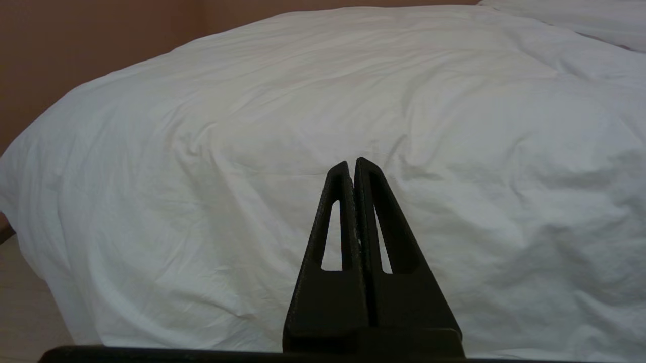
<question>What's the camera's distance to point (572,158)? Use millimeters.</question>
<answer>425 mm</answer>
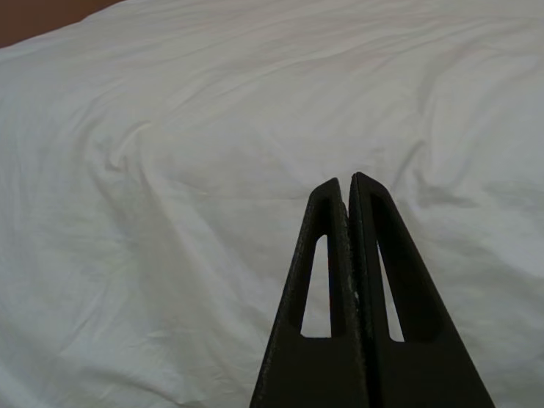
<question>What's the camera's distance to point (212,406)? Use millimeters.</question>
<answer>482 mm</answer>
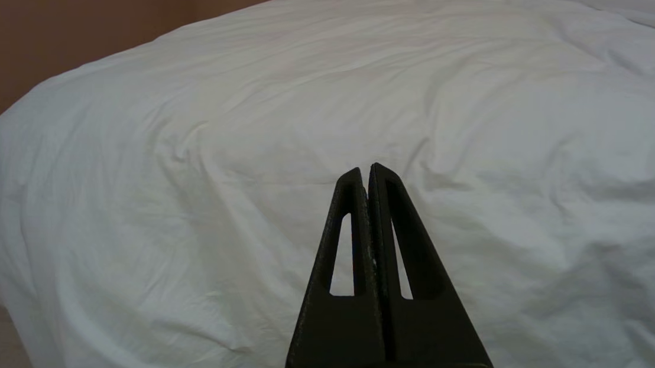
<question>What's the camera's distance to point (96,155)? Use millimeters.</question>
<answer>508 mm</answer>
